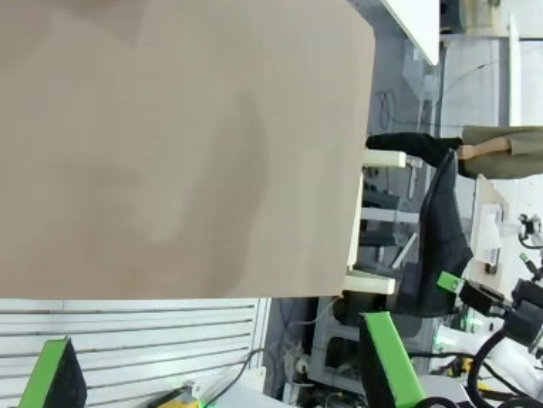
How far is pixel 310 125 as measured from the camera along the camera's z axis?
0.91 m

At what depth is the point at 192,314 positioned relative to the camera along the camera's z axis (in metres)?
0.91

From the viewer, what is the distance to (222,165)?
720 millimetres

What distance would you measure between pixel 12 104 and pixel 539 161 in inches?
101.04

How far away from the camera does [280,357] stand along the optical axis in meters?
2.60

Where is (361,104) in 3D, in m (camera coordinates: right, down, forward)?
(0.195, -0.210, 1.081)

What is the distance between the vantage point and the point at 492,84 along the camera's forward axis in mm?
3706

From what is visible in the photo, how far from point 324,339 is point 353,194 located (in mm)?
1768

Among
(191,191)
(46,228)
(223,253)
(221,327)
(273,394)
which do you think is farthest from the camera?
(273,394)

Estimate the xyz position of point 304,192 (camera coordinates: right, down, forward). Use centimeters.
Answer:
(6.0, -2.0, 91.7)

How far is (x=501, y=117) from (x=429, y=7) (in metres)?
2.35

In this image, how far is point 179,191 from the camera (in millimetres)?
655

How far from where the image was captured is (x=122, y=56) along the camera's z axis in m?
0.55

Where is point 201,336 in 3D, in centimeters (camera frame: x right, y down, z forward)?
(-12.6, 24.4, 92.4)

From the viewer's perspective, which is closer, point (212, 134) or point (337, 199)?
point (212, 134)

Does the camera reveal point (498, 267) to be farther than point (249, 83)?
Yes

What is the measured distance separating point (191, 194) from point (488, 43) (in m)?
3.77

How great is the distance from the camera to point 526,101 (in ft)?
11.33

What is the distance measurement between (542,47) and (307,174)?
3.35 m

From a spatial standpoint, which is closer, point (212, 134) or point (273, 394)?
point (212, 134)

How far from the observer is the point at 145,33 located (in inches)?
22.71

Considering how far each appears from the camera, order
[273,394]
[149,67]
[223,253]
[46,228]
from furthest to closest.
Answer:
[273,394], [223,253], [149,67], [46,228]

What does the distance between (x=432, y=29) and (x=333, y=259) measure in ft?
2.90
